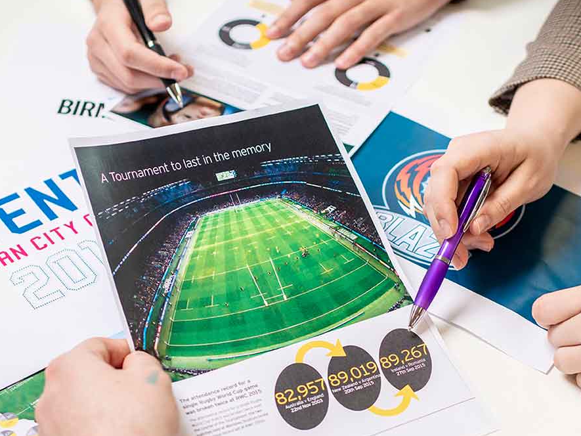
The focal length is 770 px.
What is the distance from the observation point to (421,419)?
604 mm

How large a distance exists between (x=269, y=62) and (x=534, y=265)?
0.40m

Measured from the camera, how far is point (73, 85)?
0.89 m

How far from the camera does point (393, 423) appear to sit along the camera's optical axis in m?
0.60

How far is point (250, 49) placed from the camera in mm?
935

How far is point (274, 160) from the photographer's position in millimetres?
772

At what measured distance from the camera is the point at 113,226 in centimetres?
71

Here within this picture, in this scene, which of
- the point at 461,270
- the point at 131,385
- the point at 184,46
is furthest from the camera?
the point at 184,46

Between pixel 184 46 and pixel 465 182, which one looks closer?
pixel 465 182

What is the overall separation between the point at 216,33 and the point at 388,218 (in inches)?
14.0

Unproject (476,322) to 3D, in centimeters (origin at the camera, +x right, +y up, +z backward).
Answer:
(17, -9, -67)

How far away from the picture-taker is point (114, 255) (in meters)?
0.69

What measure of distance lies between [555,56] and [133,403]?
58 cm

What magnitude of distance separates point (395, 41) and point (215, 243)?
1.34 ft

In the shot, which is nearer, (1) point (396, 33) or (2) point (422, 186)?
(2) point (422, 186)

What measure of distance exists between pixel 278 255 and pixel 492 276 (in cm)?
20

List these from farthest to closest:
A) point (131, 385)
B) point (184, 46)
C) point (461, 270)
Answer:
point (184, 46)
point (461, 270)
point (131, 385)

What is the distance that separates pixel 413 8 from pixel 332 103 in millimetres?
185

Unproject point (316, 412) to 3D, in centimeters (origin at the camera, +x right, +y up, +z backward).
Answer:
(2, -16, -60)

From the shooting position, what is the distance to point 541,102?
80 centimetres

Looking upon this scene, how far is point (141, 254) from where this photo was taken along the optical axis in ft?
2.25

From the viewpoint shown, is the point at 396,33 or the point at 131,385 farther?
the point at 396,33

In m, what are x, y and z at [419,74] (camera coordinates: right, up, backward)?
(0.15, 0.17, -0.91)
